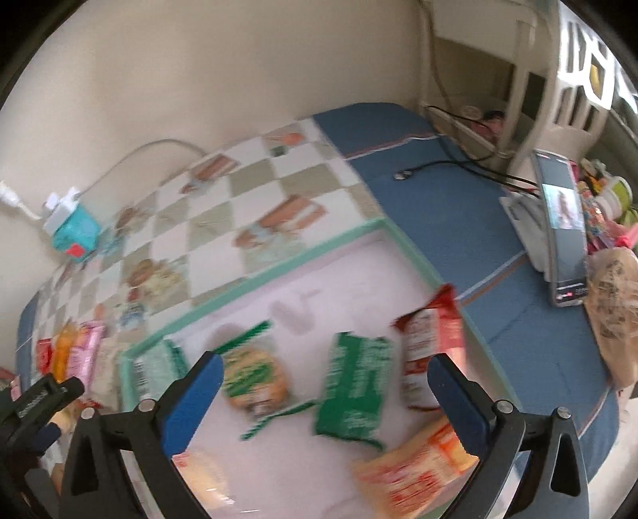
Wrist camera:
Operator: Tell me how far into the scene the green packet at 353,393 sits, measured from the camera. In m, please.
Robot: 0.149
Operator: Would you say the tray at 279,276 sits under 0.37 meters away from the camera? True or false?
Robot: True.
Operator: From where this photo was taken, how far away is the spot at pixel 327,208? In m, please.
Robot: 0.260
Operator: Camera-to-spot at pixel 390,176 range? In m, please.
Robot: 0.274
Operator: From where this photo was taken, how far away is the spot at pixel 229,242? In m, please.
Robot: 0.259
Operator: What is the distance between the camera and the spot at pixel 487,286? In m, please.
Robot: 0.197
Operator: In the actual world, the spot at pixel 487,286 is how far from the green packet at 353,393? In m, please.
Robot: 0.161
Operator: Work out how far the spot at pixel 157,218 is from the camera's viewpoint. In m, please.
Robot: 0.309
